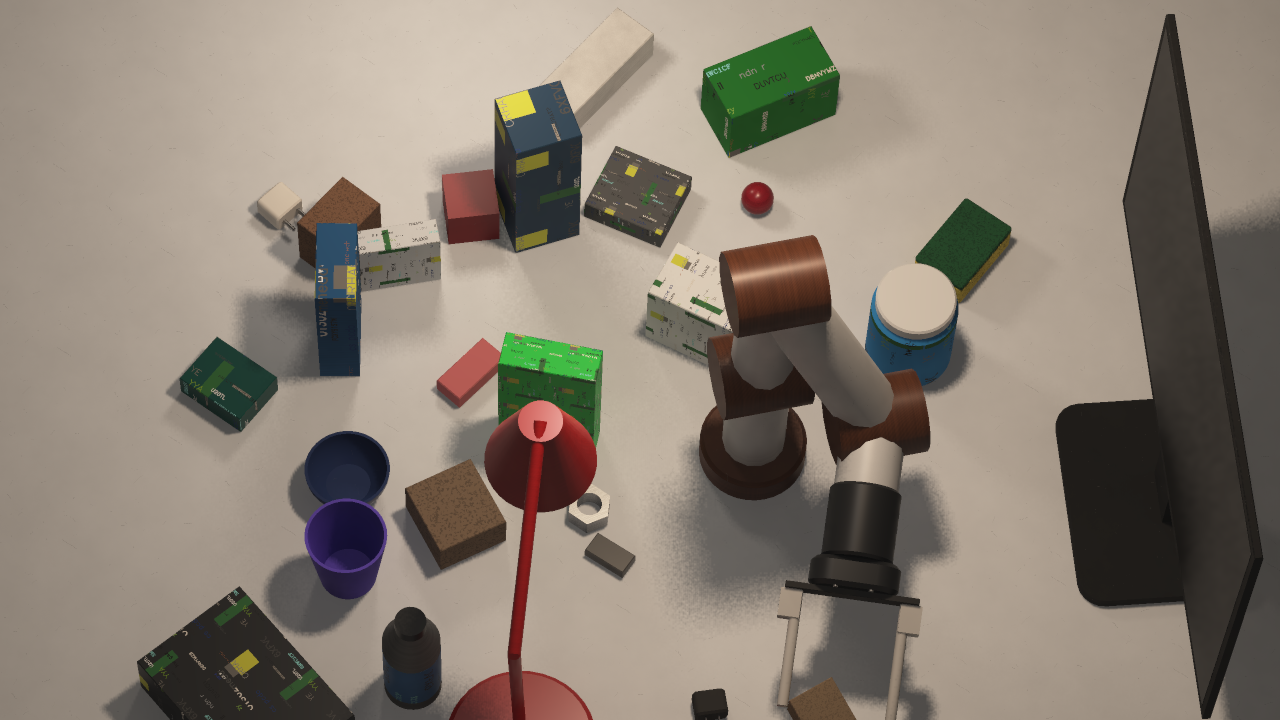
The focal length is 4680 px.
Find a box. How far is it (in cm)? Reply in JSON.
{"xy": [399, 255], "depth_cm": 465.5}
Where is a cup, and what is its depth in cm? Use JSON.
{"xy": [346, 546], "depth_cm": 456.3}
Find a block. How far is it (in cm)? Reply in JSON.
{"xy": [469, 373], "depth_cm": 464.3}
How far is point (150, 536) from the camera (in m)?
4.57
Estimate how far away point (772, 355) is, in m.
4.37
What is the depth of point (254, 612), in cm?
447.2
